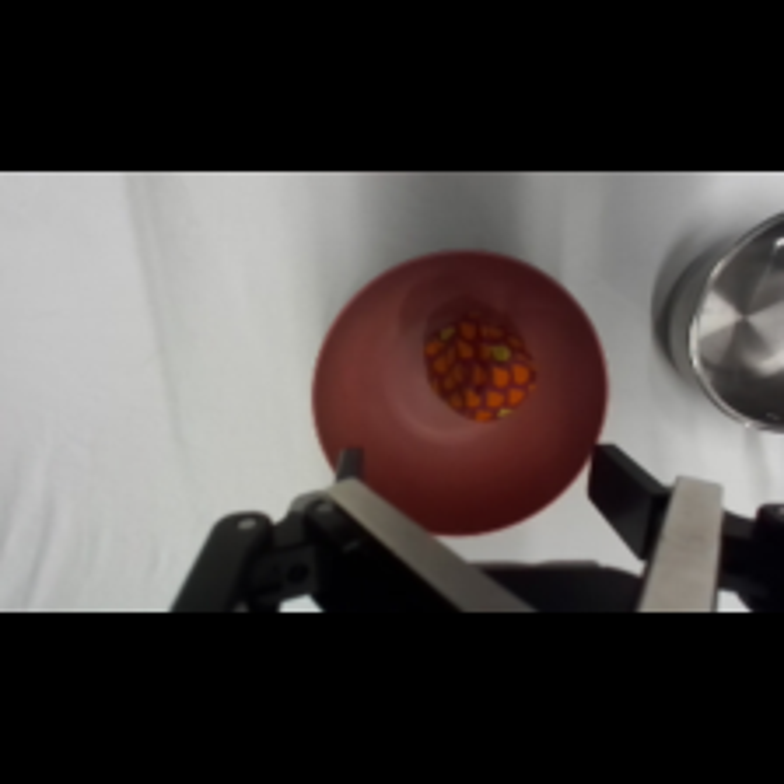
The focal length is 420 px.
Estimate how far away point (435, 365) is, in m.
0.299
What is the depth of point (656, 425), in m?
0.309
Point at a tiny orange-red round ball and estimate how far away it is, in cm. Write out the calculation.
Position in the image: (481, 365)
Edge pixels: (452, 324), (505, 410)
Apparent size = sqrt((505 - 452)^2 + (410 - 324)^2) = 101 px
True size: about 7.2 cm
Depth = focal length * true size / apparent size = 420 * 7.2 / 101 = 29.9 cm
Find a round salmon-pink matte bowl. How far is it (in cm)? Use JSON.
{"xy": [376, 411], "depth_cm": 30.5}
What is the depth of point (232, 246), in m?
0.290
